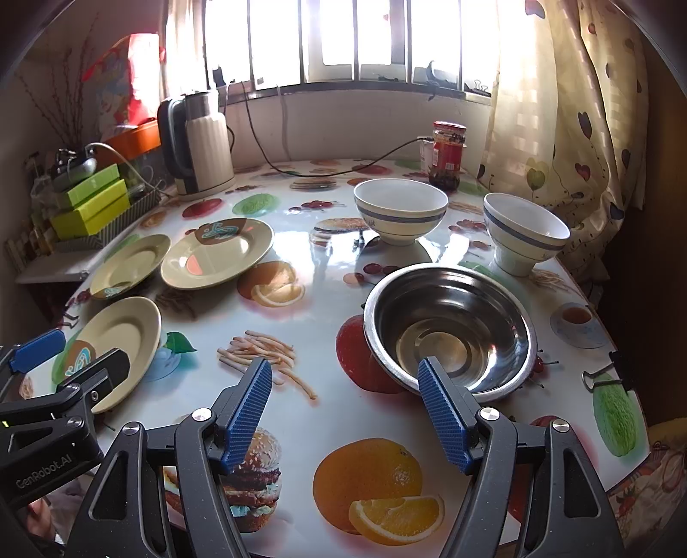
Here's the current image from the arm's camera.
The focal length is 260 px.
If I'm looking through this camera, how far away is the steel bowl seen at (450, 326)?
20.8 centimetres
